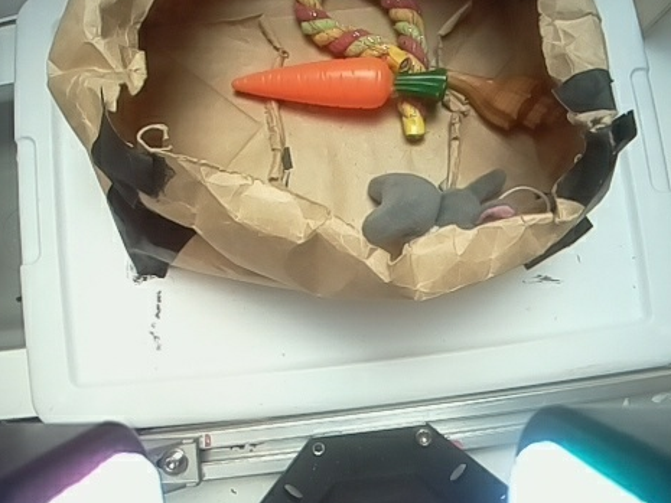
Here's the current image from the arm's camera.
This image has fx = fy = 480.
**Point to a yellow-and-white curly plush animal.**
yellow-and-white curly plush animal not visible

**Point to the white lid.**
[358, 350]

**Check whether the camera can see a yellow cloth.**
no

